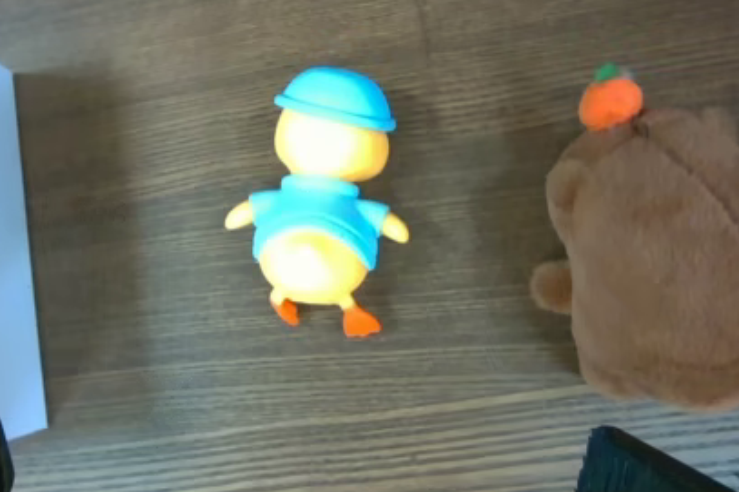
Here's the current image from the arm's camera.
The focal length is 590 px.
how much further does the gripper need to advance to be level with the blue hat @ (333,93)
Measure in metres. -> Close to 0.177 m.
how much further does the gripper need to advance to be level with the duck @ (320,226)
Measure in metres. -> Close to 0.144 m.
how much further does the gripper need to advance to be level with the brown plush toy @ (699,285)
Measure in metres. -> Close to 0.090 m.
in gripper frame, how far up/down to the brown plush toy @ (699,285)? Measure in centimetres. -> You'd move 2.1 cm down.
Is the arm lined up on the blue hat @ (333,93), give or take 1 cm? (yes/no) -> No
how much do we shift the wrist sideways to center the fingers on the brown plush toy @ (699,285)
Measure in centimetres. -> That's 12.4 cm right.
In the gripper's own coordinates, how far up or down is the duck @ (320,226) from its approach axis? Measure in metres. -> It's 0.025 m down in the gripper's frame.
